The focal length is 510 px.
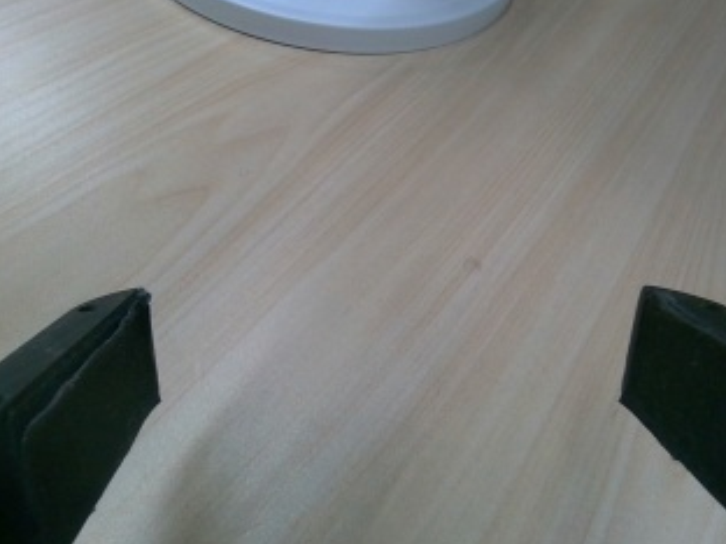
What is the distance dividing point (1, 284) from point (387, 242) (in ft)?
0.394

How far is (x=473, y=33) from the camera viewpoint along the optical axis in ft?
0.811

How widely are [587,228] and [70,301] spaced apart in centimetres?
17.8

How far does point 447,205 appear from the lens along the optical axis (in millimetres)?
188

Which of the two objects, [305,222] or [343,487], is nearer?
[343,487]

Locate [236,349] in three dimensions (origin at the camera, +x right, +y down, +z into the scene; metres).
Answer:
(-0.037, 0.023, 0.146)

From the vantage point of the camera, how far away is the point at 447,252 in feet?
0.578

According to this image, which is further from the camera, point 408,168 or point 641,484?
point 408,168

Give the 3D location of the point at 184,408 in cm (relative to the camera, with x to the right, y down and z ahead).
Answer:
(-4.8, 3.7, 13.5)

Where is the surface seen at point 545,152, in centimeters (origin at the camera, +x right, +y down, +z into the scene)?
(7.5, -4.9, 21.2)

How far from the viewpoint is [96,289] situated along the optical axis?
0.148m

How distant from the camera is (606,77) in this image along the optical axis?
24.8 centimetres

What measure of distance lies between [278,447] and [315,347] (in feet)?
0.100

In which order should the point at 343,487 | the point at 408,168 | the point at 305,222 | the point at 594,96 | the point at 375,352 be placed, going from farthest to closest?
the point at 594,96, the point at 408,168, the point at 305,222, the point at 375,352, the point at 343,487

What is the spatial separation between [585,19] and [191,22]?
0.666 ft

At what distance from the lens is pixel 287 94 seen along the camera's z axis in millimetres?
206

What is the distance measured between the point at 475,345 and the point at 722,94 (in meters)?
0.204

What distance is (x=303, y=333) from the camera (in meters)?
0.152

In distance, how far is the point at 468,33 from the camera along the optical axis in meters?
0.245

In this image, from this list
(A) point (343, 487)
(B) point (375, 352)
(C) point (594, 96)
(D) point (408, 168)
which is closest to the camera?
(A) point (343, 487)

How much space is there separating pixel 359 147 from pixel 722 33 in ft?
0.773

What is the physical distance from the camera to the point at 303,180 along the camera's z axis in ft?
0.601

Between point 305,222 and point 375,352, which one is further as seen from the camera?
point 305,222
